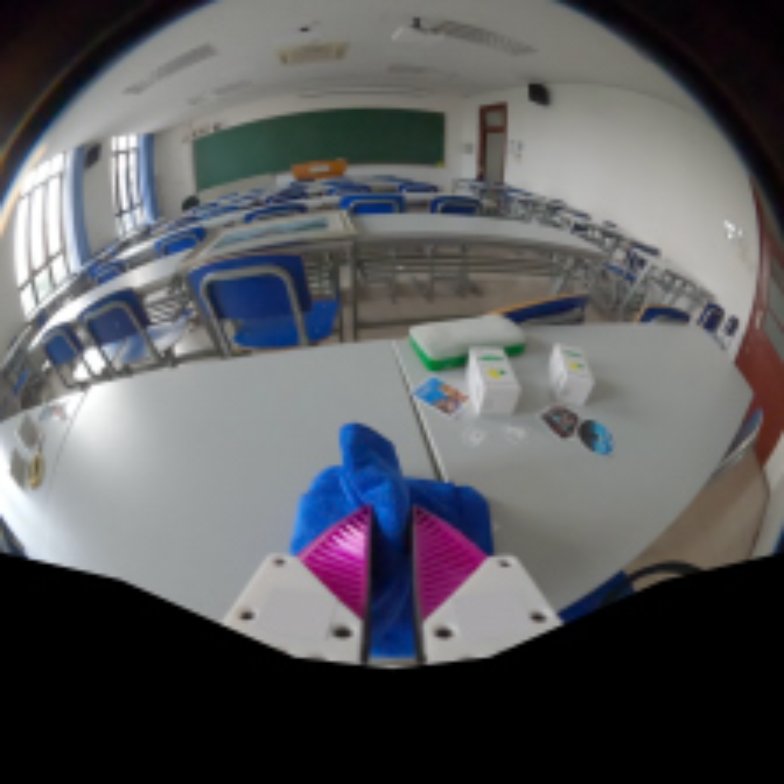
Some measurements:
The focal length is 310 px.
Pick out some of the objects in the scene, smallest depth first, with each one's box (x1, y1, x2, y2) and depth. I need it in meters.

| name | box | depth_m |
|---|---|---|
| white box | [469, 346, 522, 413] | 0.316 |
| white box | [550, 343, 595, 406] | 0.341 |
| blue chair | [494, 294, 588, 326] | 0.553 |
| blue chair | [186, 252, 340, 357] | 0.810 |
| blue chair | [154, 224, 206, 259] | 1.425 |
| blue chair | [245, 203, 308, 224] | 1.443 |
| blue chair | [340, 192, 406, 214] | 1.584 |
| blue chair | [430, 196, 483, 217] | 1.643 |

